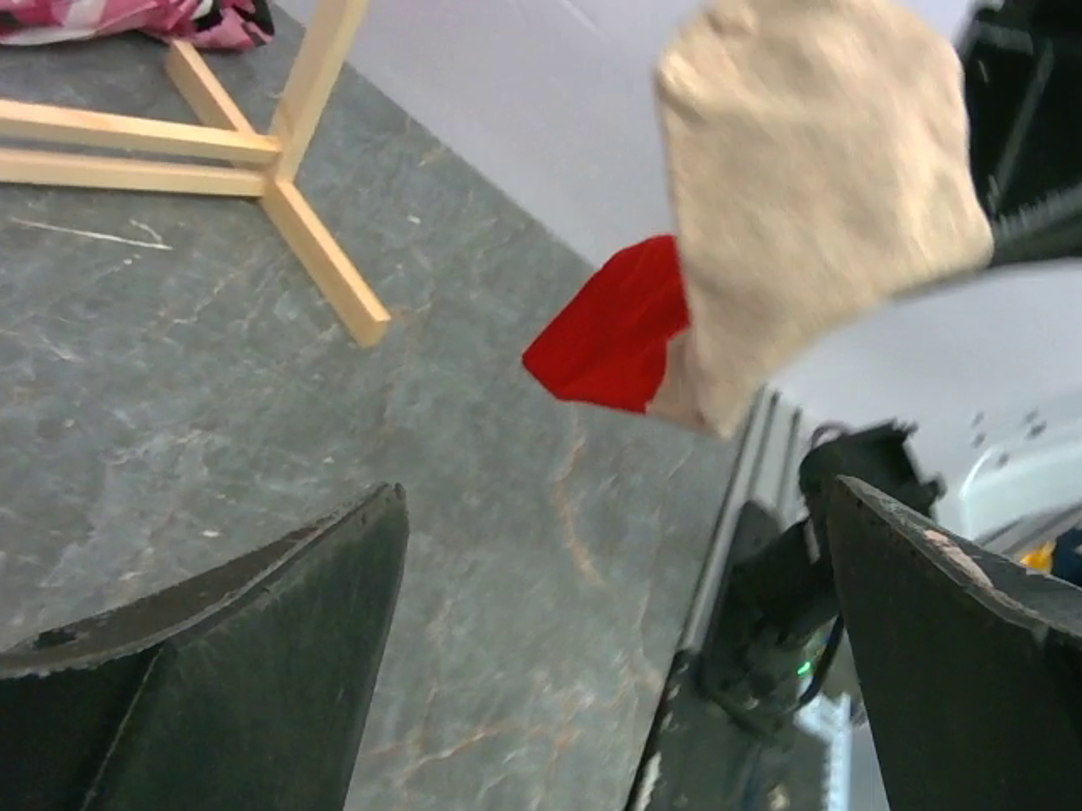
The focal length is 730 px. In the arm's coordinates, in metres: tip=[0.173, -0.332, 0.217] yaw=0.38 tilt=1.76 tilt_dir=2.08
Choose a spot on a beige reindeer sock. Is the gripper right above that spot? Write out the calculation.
Beige reindeer sock: pixel (810, 85)
Spot straight below the gripper: below the picture
Gap right in the picture ≈ 0.009 m
Gap up in the picture ≈ 0.082 m
Picture right, in the arm's axes = (cos(yaw), sin(yaw)) = (cos(0.38), sin(0.38)) = (0.929, 0.371)
Picture up, in the arm's axes = (-sin(yaw), cos(yaw)) = (-0.371, 0.929)
Move = gap right × picture right + gap up × picture up = 0.009 × (0.929, 0.371) + 0.082 × (-0.371, 0.929) = (-0.022, 0.080) m
Goal = tip + move = (0.173, -0.332) + (-0.022, 0.080) = (0.151, -0.252) m
Distance to move = √((-0.022)² + 0.080²) = 0.083 m
Lined up (within 0.02 m)? 0.083 ≥ 0.02, so no
